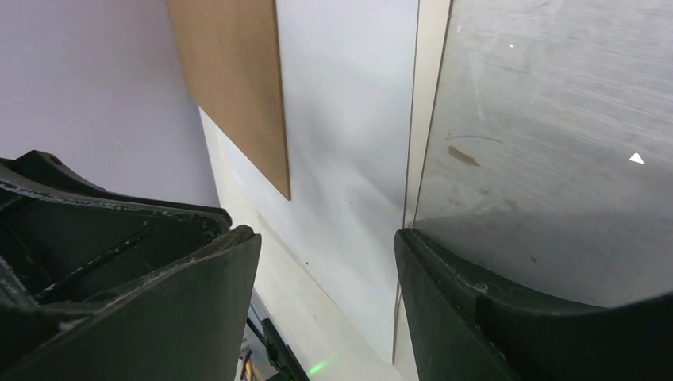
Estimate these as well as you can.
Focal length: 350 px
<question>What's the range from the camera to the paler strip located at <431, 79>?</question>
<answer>Approximately 113 mm.</answer>
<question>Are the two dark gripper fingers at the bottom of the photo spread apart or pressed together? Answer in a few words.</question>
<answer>Spread apart</answer>
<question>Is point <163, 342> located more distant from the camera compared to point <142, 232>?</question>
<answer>No.</answer>
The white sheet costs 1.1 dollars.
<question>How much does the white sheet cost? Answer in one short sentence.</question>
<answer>The white sheet costs 1.1 dollars.</answer>
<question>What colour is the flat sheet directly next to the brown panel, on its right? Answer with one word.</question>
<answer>White</answer>
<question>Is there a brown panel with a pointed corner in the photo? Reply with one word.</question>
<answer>Yes</answer>
